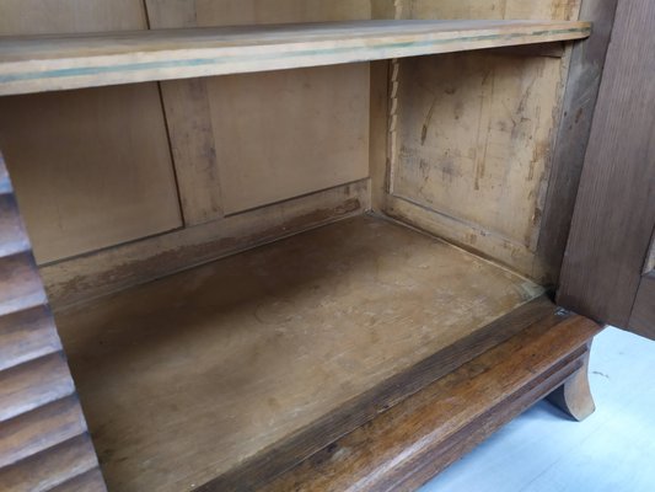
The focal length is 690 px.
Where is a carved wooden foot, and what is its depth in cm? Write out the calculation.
Pixel: (575, 392)
Edges: (570, 415), (589, 342)
Apparent size = √((589 - 570)² + (415 - 342)²) = 75 px
Real size ≈ 11.3 cm
Depth = focal length · real size / apparent size = 690 · 11.3 / 75 = 104.0 cm
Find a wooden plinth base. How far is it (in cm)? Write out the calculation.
Pixel: (452, 413)
Edges: (205, 487), (596, 332)
Apparent size = √((596 - 205)² + (487 - 332)²) = 421 px
Real size ≈ 53.5 cm
Depth = focal length · real size / apparent size = 690 · 53.5 / 421 = 87.7 cm
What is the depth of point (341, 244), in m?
1.28
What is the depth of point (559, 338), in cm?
96.5
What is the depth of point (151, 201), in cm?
114.0
